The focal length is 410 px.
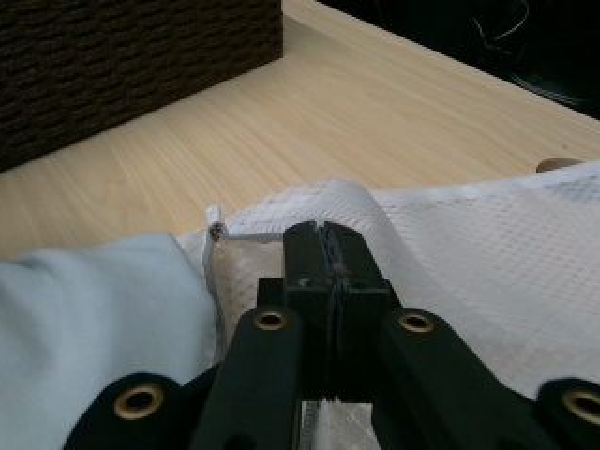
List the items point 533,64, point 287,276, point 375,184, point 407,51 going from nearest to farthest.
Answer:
point 287,276, point 375,184, point 407,51, point 533,64

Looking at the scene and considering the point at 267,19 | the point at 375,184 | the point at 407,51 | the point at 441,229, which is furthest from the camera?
the point at 407,51

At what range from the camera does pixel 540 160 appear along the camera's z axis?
1.050 feet

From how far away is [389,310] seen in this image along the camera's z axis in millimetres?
78

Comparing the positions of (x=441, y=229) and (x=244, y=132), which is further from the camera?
(x=244, y=132)

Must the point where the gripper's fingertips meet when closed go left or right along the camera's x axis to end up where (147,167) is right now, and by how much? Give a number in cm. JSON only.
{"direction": "left", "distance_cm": 12.7}

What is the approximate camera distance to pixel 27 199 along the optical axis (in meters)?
0.301

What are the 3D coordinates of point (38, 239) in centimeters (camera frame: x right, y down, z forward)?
(-18.3, 1.0, 27.5)

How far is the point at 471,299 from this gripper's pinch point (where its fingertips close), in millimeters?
159

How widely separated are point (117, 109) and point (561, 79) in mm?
1610

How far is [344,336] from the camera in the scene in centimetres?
7.8

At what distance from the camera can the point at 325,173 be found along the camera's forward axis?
1.031 feet

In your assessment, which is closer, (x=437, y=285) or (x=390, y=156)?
(x=437, y=285)

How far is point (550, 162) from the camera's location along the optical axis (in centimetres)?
32.0

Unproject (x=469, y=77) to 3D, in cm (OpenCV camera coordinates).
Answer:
(16.4, -14.3, 40.2)

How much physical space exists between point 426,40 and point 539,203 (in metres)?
1.313

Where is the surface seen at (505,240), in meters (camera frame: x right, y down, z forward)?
(0.129, 0.010, 0.264)

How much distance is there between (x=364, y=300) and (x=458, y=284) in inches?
7.30

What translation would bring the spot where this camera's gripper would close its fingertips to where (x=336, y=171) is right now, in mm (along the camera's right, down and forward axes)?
(25, -48, 202)

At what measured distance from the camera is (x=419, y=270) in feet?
0.807

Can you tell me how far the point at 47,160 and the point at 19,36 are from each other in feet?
0.321

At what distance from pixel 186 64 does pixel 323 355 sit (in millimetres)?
356

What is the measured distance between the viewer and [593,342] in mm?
218

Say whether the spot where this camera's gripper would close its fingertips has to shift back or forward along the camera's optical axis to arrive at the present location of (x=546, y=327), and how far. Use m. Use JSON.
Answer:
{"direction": "forward", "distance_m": 0.111}

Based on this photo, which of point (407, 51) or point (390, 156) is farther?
point (407, 51)

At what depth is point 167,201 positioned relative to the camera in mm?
297

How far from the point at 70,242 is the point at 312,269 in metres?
0.246
